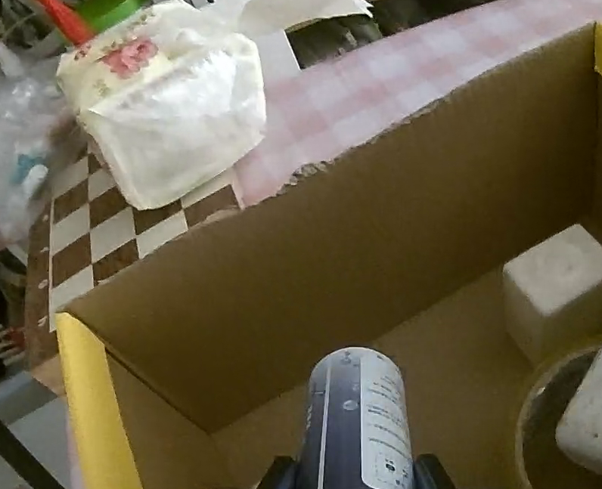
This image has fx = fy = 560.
distance camera to point (x=232, y=406) = 259 mm
closer to camera (point (x=63, y=396) vs point (x=380, y=463)) = Point (x=380, y=463)
greater camera distance (point (x=347, y=116), point (x=463, y=481)) = Point (x=347, y=116)
nearer to lens (point (x=128, y=65) / point (x=423, y=38)) = Point (x=128, y=65)
spatial distance point (x=347, y=116) to point (x=63, y=396) = 265 mm
